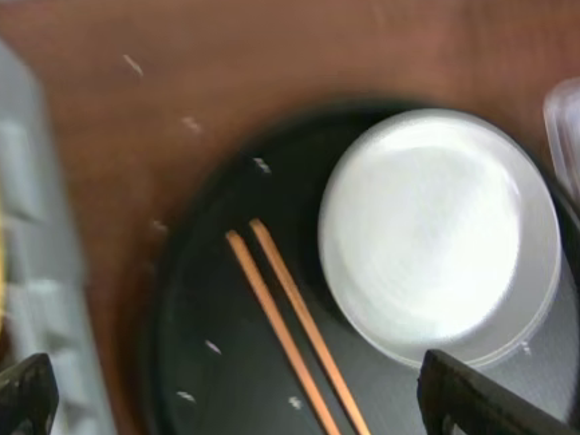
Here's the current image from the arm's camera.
(1) Is point (145, 315) in excess of 70 centimeters from the lens? Yes or no?
Solution: No.
(2) Need depth of point (54, 230) from the camera. Report lengths in cm.
Solution: 24.9 centimeters.
(3) What's the camera depth reading for point (184, 149) in cm?
Solution: 32.4 centimeters.
(4) what is distance of point (198, 415) to the camera
Report lengths in cm.
Solution: 30.1 centimeters.
(5) Tell me the distance from the viewpoint to point (283, 374). Report lengths in cm.
Solution: 31.8 centimeters.
(6) What's the range from the camera to point (263, 422) in cm?
Solution: 31.1 centimeters.
(7) At what distance from the camera does point (426, 201) appear in cm?
Solution: 35.9 centimeters.
(8) how far is it point (184, 149) to point (54, 230)
Report lengths in cm.
Solution: 11.4 centimeters.
